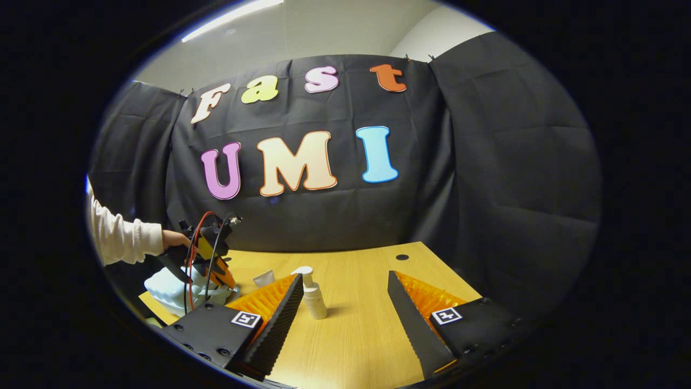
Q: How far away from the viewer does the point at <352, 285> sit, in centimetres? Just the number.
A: 52.6
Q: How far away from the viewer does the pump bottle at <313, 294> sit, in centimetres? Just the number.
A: 33.1
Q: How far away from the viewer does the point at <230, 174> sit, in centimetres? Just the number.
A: 72.8
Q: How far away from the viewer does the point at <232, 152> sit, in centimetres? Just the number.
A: 70.8
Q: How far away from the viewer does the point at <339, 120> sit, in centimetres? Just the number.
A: 76.5
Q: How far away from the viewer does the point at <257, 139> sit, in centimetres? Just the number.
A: 74.4
